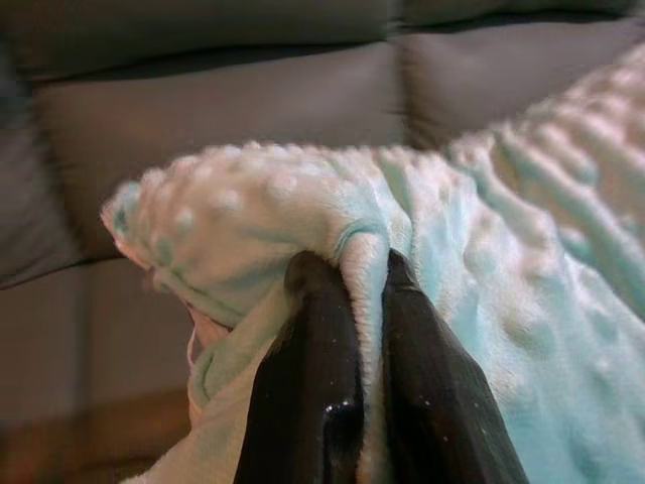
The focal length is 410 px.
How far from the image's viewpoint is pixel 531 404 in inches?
3.42

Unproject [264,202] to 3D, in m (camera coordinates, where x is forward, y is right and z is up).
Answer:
(0.114, -0.017, 0.011)

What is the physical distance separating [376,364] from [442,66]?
0.86 m

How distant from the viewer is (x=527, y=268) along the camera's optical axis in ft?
0.39

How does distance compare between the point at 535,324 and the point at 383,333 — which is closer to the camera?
the point at 383,333

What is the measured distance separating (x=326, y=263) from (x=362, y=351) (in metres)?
0.02

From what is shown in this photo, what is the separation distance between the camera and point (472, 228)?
0.13 meters

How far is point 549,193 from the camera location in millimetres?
153

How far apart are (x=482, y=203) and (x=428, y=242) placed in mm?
50

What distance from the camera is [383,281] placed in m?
0.08

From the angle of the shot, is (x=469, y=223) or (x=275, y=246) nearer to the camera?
(x=275, y=246)

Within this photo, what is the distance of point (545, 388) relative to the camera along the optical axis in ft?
0.30

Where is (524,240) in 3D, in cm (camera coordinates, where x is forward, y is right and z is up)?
(13.2, 6.4, 0.1)

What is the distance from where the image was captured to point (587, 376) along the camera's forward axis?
3.77 inches

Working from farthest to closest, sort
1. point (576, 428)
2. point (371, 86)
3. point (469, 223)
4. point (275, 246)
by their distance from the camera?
point (371, 86)
point (469, 223)
point (275, 246)
point (576, 428)

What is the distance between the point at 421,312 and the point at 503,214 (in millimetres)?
89

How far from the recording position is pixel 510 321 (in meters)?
0.10

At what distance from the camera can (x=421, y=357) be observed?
0.06 meters

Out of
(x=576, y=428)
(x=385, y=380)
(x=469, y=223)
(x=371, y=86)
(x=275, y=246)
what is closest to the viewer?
(x=385, y=380)

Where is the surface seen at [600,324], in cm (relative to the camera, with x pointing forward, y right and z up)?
(10.9, 7.3, -2.2)

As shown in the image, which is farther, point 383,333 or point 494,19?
point 494,19

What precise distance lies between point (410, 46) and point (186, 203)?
2.592 feet
